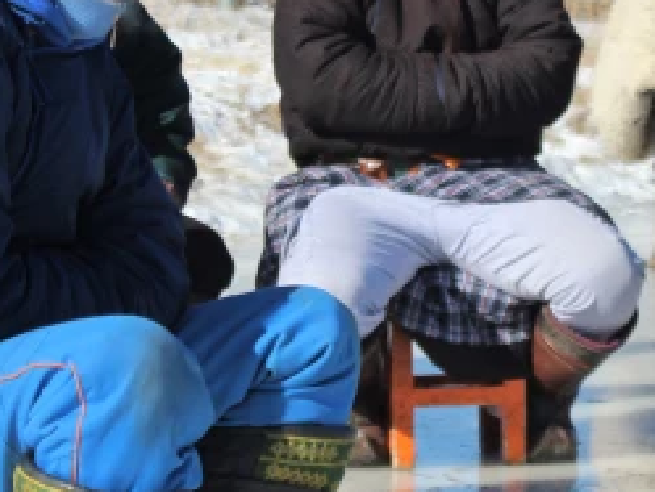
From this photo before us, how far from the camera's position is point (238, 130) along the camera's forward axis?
10588 millimetres

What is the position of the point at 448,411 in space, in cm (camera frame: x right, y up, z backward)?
(29, -39, -514)

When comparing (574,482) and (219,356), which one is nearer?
(219,356)

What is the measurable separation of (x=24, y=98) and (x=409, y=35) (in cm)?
210

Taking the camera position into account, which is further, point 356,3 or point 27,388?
point 356,3

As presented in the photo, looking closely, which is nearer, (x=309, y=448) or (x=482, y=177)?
(x=309, y=448)

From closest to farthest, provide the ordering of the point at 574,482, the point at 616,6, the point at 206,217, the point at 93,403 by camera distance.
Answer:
the point at 93,403 → the point at 574,482 → the point at 616,6 → the point at 206,217

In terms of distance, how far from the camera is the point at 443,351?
448cm

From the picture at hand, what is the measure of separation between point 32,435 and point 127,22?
2.46 meters

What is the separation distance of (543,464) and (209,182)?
5.17 metres

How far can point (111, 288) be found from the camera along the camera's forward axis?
2642 millimetres

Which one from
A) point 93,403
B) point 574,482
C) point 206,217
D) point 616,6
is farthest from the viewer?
point 206,217

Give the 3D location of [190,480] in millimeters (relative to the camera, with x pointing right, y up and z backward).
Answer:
(-151, -258, -2407)

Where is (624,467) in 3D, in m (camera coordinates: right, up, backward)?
(0.61, -0.45, -4.45)

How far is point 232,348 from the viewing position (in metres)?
2.67

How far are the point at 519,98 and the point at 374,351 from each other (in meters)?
0.60

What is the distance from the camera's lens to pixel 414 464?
4.48 m

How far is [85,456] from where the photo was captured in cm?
233

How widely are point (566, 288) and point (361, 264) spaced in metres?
0.41

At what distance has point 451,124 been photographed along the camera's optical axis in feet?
14.7

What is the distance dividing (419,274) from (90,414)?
219 centimetres

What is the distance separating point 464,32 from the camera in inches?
181

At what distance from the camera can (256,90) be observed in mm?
11383
